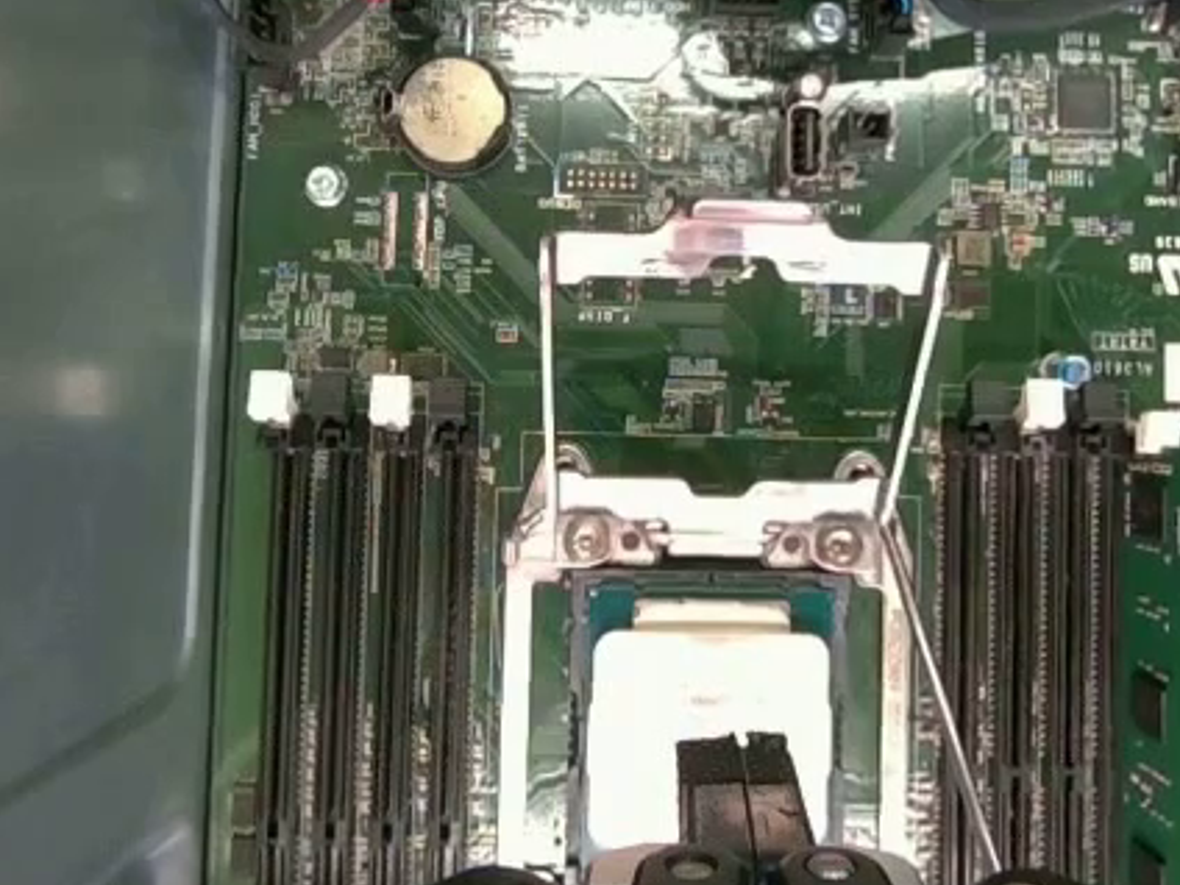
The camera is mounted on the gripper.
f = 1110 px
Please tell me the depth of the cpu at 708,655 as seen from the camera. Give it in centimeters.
roughly 19.8 centimeters
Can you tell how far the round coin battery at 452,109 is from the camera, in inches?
roughly 8.0 inches
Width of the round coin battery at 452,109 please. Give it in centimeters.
roughly 2.2 centimeters
